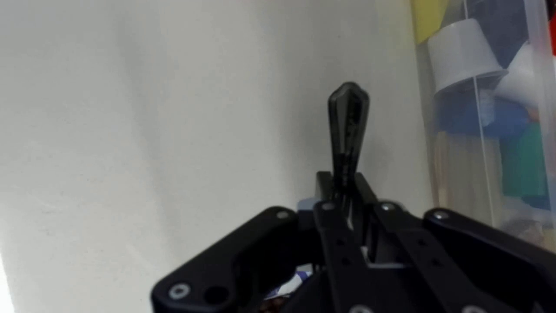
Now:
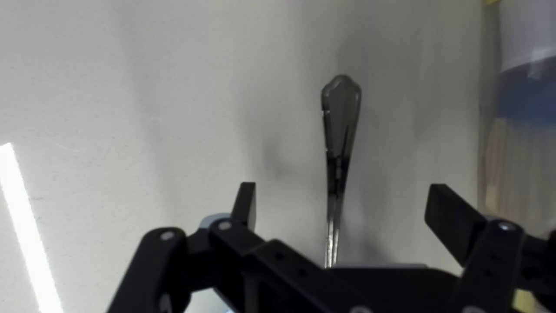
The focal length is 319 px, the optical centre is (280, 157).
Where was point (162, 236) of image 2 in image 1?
on the gripper
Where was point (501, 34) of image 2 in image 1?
[432, 64]
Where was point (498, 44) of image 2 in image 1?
[431, 72]
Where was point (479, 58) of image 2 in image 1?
[420, 84]
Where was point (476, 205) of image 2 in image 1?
[431, 207]
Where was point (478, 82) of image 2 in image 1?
[421, 103]
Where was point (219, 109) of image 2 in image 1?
[206, 128]
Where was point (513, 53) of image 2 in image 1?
[443, 78]
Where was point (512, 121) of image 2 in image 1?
[450, 133]
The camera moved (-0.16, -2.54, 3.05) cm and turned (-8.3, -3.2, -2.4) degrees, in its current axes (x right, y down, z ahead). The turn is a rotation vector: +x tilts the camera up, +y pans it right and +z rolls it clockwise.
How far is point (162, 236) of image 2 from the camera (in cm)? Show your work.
Same point in image 1: it moves with the camera, so can't triangulate
Depth ≈ 10.5 cm
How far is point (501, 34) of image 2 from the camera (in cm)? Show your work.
Same point in image 1: (432, 64)
Lens distortion: small
With the camera's turn undone = (432, 64) rotated by (8.3, 3.2, 2.4) degrees = (469, 15)
Shift in x = 469 - 501 = -32 px
Pixels from centre = 469 - 280 = 189 px
Depth = (focal length * move right - pixels from centre * move ahead) / shift = (319 * (-0.16) - 189 * 3.05) / (-32) = (-51.04 - 576.45) / (-32) = -627.49 / (-32) = 19.6 cm
